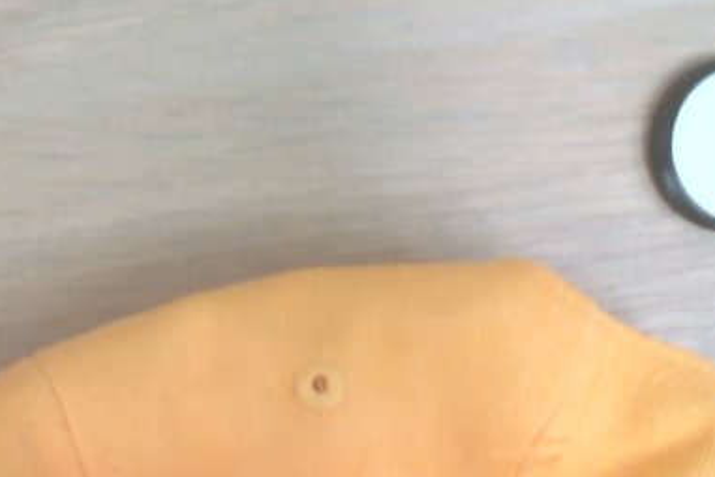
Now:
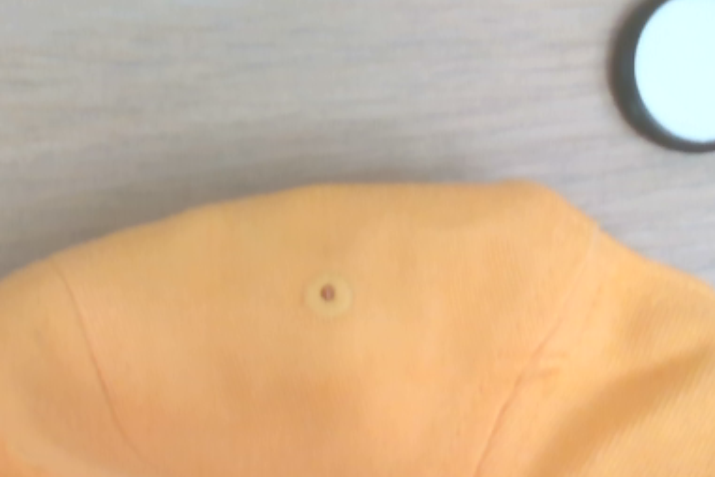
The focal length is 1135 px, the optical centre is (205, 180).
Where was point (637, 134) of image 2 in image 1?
[672, 212]
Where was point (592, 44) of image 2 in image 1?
[629, 118]
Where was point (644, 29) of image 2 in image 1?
[683, 104]
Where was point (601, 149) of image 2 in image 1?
[636, 224]
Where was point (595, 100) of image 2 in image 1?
[631, 176]
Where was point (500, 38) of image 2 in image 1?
[536, 111]
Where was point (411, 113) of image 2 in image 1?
[445, 187]
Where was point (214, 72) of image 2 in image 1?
[246, 145]
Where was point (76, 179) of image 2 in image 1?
[104, 254]
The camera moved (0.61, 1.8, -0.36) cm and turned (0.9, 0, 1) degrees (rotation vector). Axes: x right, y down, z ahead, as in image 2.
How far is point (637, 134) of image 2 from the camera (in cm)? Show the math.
In image 1: (672, 212)
Lens distortion: small
With the camera's turn undone = (672, 212) rotated by (-0.9, 0, -1) degrees = (673, 222)
Shift in y = 222 - 134 = 88 px
Pixels from centre = 222 - 180 = 42 px
Depth = (focal length × move down - pixels from centre × move ahead) / shift = (1135 × 1.8 - 42 × (-0.36)) / 88 = (2043 - (-15.12)) / 88 = 2058.12 / 88 = 23.4 cm
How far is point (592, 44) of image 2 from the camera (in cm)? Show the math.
In image 1: (629, 118)
Lens distortion: small
With the camera's turn undone = (629, 118) rotated by (-0.9, 0, -1) degrees = (628, 128)
Shift in y = 128 - 44 = 84 px
Pixels from centre = 128 - 180 = -52 px
Depth = (focal length × move down - pixels from centre × move ahead) / shift = (1135 × 1.8 - (-52) × (-0.36)) / 84 = (2043 - 18.72) / 84 = 2024.28 / 84 = 24.1 cm
